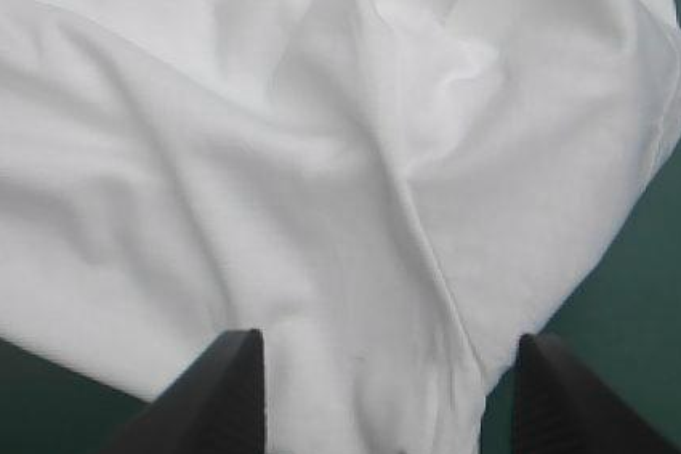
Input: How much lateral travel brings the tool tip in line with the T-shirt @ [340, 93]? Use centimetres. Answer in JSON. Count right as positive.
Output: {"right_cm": -1.7}
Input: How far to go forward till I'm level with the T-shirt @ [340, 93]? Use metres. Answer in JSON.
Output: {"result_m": 0.192}
